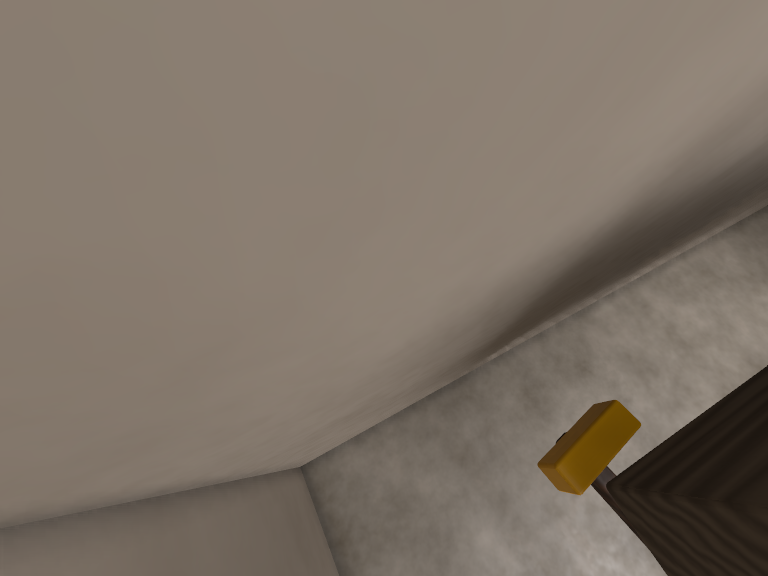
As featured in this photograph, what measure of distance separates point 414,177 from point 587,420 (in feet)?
2.737

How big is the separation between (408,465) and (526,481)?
40.7 centimetres

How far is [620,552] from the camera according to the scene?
104.2 cm

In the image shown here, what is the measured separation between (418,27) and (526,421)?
1.362 metres

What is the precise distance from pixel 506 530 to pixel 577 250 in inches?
42.64

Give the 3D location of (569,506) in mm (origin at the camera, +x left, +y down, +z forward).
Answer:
(-620, 731, 1095)

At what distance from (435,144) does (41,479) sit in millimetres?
292

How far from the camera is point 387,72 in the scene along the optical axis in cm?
8.8

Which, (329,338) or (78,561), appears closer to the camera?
(329,338)

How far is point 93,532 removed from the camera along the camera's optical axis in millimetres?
298

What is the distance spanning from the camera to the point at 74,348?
0.387 ft

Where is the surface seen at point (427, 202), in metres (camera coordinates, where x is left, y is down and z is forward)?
(-0.020, -0.039, 0.150)

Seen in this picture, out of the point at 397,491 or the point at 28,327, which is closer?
the point at 28,327

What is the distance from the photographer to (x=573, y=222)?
28.6 cm

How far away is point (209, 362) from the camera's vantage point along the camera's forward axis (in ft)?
0.580

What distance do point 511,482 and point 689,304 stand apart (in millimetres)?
1126

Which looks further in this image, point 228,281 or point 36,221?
point 228,281

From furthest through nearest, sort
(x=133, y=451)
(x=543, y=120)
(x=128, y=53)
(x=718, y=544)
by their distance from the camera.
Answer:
(x=718, y=544), (x=133, y=451), (x=543, y=120), (x=128, y=53)

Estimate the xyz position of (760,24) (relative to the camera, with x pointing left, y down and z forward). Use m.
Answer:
(-0.185, -0.129, 0.161)

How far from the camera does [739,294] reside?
146.3 cm

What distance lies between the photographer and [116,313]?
0.114 m

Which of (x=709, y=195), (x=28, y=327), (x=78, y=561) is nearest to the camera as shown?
(x=28, y=327)

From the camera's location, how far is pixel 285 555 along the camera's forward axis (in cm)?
68.5
